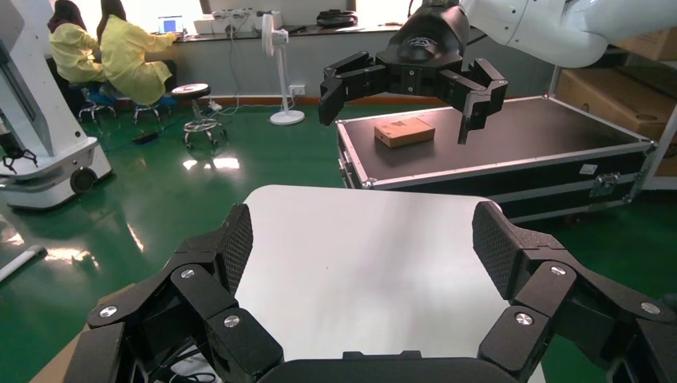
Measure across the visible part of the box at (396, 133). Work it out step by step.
Physical span ≈ 26.7 cm
Edge pixels: (377, 138), (430, 126)
Apparent span = √((430 − 377)² + (138 − 126)²) = 54 px
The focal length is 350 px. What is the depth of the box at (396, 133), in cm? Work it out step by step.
Distance = focal length × physical span / apparent span = 350 × 26.7 / 54 = 173.1 cm
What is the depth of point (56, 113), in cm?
216.1
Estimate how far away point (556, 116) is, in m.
1.879
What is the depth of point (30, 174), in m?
1.970
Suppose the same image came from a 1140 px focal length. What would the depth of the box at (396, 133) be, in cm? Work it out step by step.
Distance = focal length × physical span / apparent span = 1140 × 26.7 / 54 = 563.7 cm
